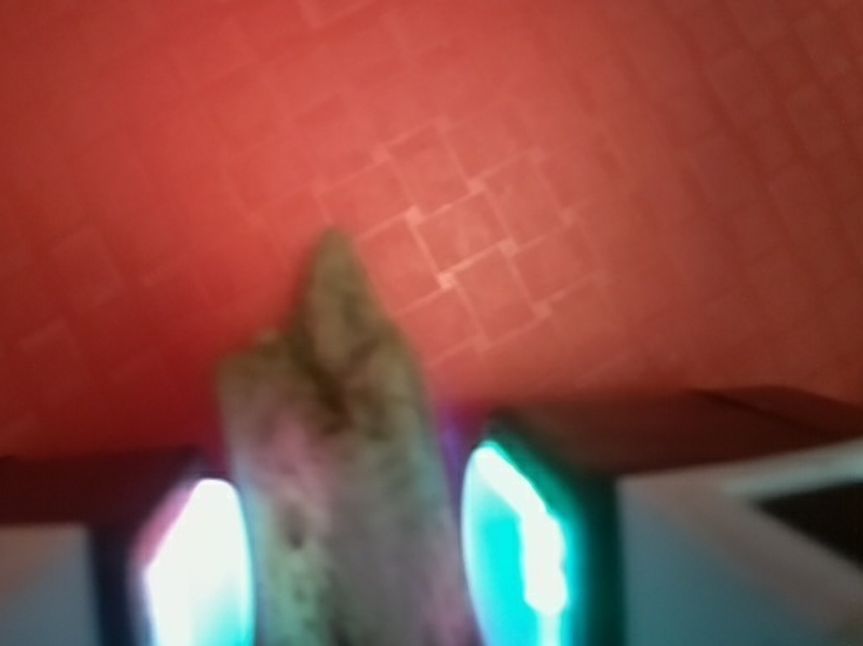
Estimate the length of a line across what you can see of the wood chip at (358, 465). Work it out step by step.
True size ≈ 2.3 cm
Edges: (234, 481), (441, 455)
Size in the image = √((441 - 234)² + (481 - 455)²) = 209 px
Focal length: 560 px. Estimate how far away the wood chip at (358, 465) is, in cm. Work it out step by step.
Depth = focal length · true size / size in the image = 560 · 2.3 / 209 = 6.2 cm
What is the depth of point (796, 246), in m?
0.06
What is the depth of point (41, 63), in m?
0.06
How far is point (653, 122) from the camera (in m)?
0.06
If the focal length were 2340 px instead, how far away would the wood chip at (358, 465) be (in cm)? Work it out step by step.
Depth = focal length · true size / size in the image = 2340 · 2.3 / 209 = 25.8 cm
